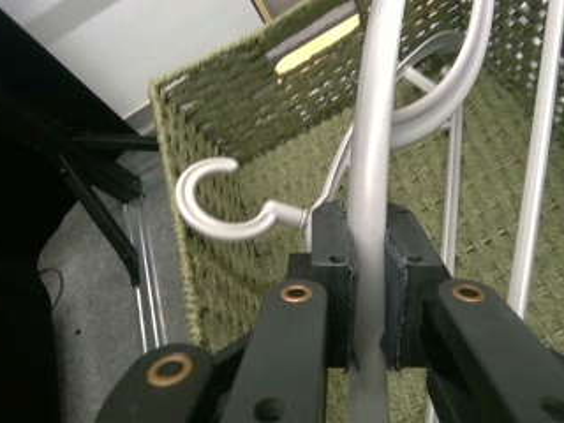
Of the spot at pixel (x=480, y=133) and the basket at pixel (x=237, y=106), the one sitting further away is the basket at pixel (x=237, y=106).
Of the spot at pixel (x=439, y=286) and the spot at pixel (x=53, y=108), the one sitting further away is the spot at pixel (x=53, y=108).
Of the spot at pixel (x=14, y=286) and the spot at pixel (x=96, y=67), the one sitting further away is the spot at pixel (x=96, y=67).
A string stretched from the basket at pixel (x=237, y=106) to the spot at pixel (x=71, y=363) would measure 111.8 cm.
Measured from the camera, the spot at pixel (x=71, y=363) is 114.9 cm away.
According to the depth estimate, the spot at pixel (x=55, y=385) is 109.6 cm from the camera.
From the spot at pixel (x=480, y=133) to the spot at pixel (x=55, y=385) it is 123.5 cm.
